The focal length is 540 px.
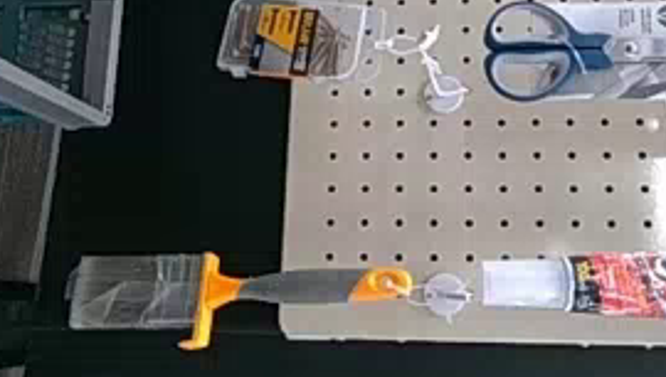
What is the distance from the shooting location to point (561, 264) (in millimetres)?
335

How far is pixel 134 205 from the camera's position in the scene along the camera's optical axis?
55.2cm

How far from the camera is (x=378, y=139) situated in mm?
469

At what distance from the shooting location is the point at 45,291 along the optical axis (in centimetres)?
55.4

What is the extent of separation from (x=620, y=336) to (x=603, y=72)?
20.6cm

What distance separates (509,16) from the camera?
463 mm

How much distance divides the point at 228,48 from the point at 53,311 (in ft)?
1.096

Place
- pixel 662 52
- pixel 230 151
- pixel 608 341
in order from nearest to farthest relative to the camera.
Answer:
pixel 662 52 → pixel 608 341 → pixel 230 151

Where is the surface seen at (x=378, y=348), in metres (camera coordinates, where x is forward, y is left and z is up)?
(0.475, -0.041, -0.143)

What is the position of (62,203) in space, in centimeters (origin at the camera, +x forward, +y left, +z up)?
(56.9, 27.5, -1.5)

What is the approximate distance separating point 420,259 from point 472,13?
226 mm

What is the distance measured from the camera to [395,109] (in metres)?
0.472

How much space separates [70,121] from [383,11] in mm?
273

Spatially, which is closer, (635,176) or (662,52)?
(662,52)

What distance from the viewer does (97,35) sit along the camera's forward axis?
0.416 meters

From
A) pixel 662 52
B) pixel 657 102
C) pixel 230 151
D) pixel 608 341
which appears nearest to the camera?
pixel 662 52

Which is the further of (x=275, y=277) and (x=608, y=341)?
(x=608, y=341)

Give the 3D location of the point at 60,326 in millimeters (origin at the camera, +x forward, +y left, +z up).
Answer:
(535, 261, -133)

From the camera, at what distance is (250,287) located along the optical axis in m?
0.369

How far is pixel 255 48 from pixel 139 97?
0.750 feet

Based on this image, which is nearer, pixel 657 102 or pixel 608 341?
pixel 608 341

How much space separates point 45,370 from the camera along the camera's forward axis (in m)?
0.532

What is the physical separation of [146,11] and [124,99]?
101 millimetres
